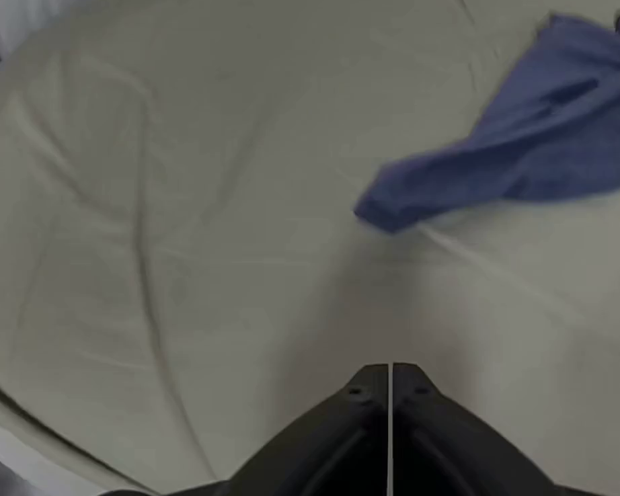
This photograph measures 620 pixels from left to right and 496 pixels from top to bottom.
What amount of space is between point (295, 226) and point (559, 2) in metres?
0.430

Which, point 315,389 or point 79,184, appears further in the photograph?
point 79,184

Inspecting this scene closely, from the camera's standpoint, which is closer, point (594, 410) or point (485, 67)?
point (594, 410)

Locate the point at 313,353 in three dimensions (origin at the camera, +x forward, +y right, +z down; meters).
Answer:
(0.184, 0.000, 0.052)

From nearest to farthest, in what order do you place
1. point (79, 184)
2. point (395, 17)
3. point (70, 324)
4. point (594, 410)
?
1. point (594, 410)
2. point (70, 324)
3. point (79, 184)
4. point (395, 17)

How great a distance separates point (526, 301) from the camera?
6.95 inches

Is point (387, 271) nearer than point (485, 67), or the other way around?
point (387, 271)

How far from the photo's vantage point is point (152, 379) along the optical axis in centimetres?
18.7

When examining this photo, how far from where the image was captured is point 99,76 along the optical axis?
327 millimetres

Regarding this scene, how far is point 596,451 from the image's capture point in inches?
5.27

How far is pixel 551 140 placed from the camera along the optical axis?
0.208m

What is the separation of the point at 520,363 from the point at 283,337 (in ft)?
0.388

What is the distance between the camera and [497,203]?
207 mm

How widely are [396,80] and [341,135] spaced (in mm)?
73

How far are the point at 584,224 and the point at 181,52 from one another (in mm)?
366

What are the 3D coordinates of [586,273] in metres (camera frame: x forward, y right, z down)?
(0.177, 0.154, 0.019)

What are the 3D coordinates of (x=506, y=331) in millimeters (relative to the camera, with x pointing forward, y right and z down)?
(172, 96, 44)

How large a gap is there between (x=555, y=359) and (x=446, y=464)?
5.28 inches

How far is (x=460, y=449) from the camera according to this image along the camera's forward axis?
66 mm

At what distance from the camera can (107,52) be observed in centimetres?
35.0

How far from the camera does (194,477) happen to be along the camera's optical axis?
0.536ft

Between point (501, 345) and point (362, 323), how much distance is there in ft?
0.232

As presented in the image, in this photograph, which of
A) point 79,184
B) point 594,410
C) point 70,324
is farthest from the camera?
point 79,184
